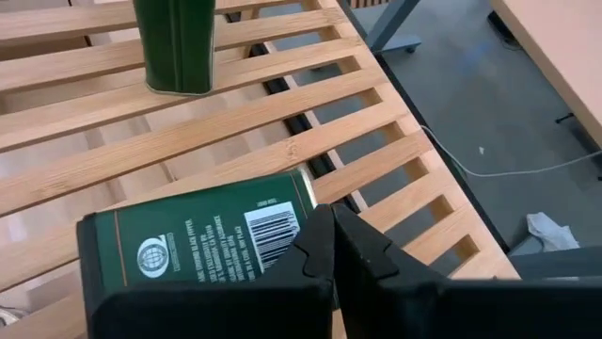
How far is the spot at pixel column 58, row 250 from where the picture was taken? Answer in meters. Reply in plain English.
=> The spot at pixel column 58, row 250 is at a depth of 0.120 meters.
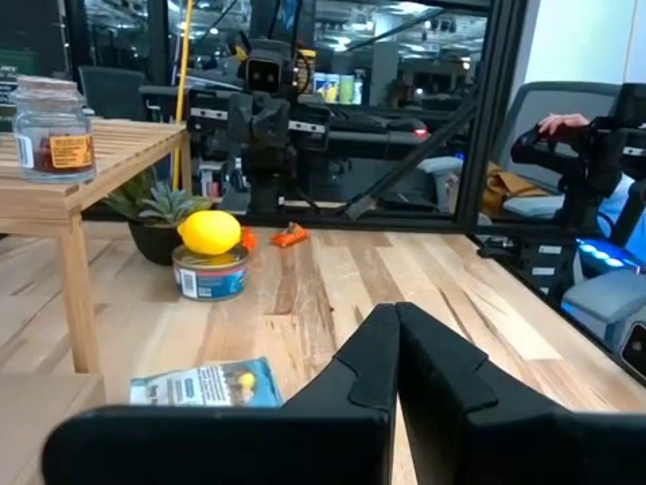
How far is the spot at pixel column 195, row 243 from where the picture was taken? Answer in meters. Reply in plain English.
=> The spot at pixel column 195, row 243 is at a depth of 0.500 meters.
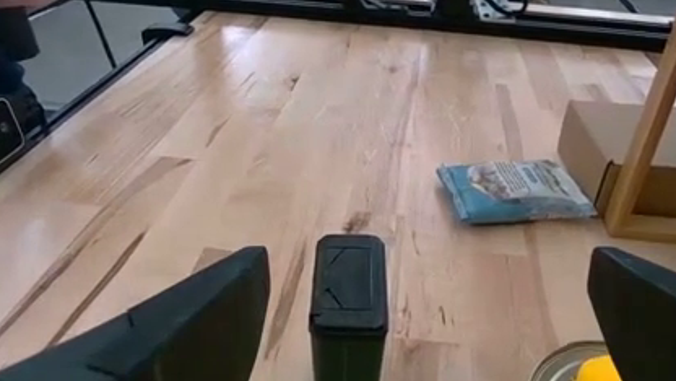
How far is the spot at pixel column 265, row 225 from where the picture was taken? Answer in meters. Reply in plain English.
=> The spot at pixel column 265, row 225 is at a depth of 0.392 meters.
